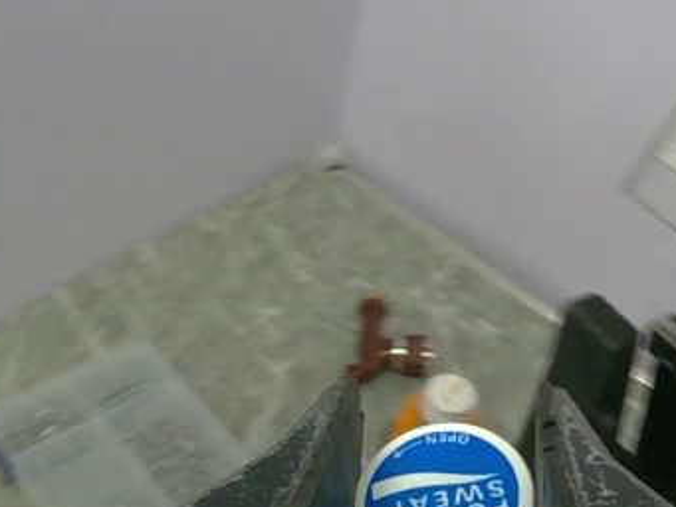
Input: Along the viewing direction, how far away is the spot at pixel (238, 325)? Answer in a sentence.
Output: The spot at pixel (238, 325) is at a depth of 81.2cm.
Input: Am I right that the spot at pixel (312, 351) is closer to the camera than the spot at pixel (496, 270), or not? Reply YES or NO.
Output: YES
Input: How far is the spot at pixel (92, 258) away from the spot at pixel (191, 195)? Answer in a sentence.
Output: The straight-line distance between the spot at pixel (92, 258) and the spot at pixel (191, 195) is 11.7cm.
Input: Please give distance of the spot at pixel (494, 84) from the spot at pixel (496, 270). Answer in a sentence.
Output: The direct distance between the spot at pixel (494, 84) and the spot at pixel (496, 270) works out to 21.8cm.
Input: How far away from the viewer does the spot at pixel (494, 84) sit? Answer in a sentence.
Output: Relative to the camera, the spot at pixel (494, 84) sits at a depth of 86.2cm.
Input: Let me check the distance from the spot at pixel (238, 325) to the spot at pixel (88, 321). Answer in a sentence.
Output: The spot at pixel (238, 325) and the spot at pixel (88, 321) sit about 12.7cm from each other.
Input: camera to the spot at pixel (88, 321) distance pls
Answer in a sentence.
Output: Measured from the camera, the spot at pixel (88, 321) is 79.3cm away.
